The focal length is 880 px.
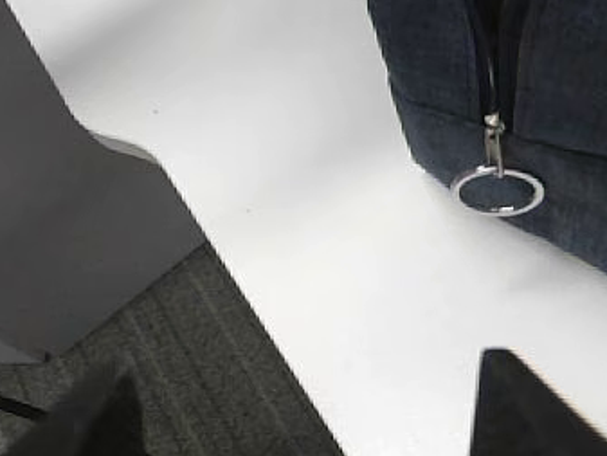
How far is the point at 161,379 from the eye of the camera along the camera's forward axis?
131.9 cm

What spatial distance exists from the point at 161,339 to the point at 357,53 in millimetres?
974

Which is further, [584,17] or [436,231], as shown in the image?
[436,231]

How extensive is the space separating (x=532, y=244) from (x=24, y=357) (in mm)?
1067

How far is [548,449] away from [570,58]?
15.9cm

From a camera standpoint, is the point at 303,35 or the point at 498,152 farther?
the point at 303,35

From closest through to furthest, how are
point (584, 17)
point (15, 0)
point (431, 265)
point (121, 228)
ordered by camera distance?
point (584, 17), point (431, 265), point (15, 0), point (121, 228)

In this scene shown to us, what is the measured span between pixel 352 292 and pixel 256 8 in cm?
17.9

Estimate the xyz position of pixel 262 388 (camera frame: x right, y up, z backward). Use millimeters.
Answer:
(-59, -229, -1261)

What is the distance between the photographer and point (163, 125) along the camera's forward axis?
0.46 m

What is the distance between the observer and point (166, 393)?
4.283 feet

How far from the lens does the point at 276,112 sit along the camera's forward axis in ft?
1.45

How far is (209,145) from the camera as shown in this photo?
0.45 m

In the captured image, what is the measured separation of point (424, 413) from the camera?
0.35m

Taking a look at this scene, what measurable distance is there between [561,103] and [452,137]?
0.200 feet

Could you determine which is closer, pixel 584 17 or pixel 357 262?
pixel 584 17

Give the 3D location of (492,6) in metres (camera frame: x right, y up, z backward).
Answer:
(0.051, 0.059, -0.237)

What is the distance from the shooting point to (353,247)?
0.39 meters

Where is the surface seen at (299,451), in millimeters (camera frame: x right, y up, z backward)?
(-5, -302, -1196)

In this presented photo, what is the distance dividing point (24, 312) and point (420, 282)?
946 mm

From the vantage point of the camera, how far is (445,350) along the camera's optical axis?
35.8 cm

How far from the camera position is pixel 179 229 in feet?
4.34

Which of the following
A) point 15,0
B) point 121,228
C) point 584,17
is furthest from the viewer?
point 121,228
